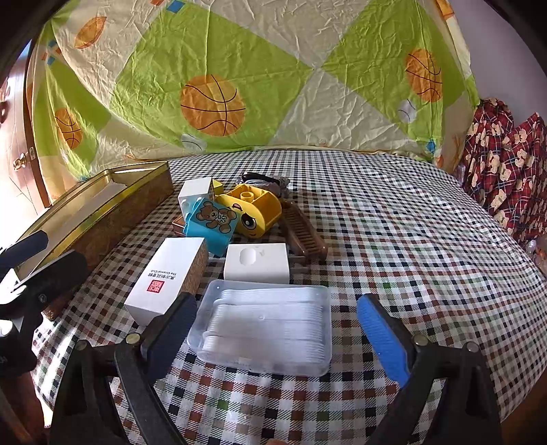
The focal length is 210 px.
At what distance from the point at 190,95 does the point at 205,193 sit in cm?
36.0

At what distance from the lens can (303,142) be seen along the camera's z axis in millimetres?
465

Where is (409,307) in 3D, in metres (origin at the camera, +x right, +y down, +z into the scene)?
(0.102, 0.055, 0.131)

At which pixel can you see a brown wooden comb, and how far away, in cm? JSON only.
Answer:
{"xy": [304, 236], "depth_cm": 18.7}

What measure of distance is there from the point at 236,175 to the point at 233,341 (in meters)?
0.307

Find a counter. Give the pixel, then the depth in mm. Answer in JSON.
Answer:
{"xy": [393, 219], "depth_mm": 233}

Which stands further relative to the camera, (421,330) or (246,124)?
(246,124)

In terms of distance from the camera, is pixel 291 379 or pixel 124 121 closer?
pixel 291 379

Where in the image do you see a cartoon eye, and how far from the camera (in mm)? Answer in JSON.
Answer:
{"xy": [249, 222], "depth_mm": 191}

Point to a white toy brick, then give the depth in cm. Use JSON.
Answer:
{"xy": [193, 195], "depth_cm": 18.7}

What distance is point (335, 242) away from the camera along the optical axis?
0.200 m

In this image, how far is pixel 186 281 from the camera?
0.132 metres

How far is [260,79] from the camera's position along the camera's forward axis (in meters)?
0.366

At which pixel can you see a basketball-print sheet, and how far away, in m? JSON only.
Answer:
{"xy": [219, 68], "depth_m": 0.341}

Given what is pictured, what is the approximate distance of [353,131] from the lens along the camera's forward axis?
436 mm

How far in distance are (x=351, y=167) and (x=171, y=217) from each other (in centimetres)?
33.3

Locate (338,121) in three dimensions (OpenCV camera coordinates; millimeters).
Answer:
(147, -268, 424)

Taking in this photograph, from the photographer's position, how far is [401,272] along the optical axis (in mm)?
162

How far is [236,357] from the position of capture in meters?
0.097

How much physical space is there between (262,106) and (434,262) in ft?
1.432

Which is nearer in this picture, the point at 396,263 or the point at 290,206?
the point at 396,263

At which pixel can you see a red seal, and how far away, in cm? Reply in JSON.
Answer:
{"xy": [155, 285], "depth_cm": 12.4}

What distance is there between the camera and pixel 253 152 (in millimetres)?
479
